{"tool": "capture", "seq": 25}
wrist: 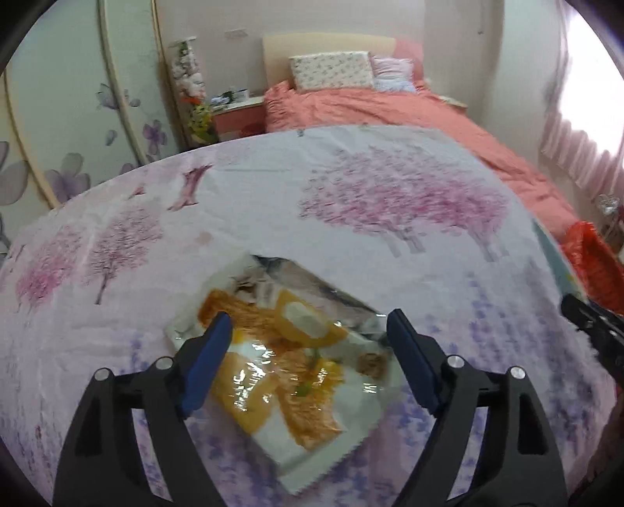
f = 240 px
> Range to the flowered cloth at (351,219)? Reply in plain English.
Around 0.211 meters.
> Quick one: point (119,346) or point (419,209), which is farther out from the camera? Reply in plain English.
Point (419,209) is further.
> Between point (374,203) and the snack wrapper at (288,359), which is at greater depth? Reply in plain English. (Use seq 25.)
Point (374,203) sits farther back.
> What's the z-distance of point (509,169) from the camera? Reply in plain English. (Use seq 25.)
Roughly 0.819 meters.
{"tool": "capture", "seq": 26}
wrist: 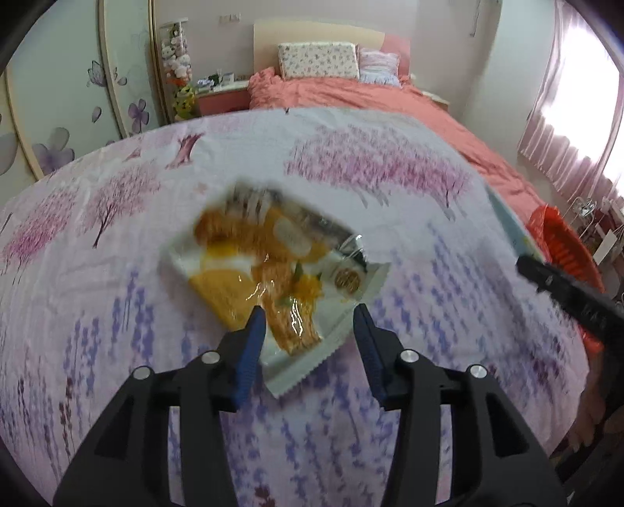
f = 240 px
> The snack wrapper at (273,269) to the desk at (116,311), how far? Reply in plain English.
roughly 0.129 meters
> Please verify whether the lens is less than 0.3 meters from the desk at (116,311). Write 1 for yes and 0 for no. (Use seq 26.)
1
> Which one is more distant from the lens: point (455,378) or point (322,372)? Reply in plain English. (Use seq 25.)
Point (322,372), it's more distant.
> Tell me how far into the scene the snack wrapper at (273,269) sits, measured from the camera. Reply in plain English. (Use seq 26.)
The snack wrapper at (273,269) sits about 0.150 meters away.
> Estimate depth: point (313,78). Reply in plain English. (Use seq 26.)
It's roughly 1.522 meters from the lens.
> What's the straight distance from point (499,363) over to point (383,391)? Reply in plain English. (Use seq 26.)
Looks like 0.145 meters.
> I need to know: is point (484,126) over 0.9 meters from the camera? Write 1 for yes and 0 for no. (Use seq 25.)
1
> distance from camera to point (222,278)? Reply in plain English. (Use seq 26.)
That's 0.142 meters.
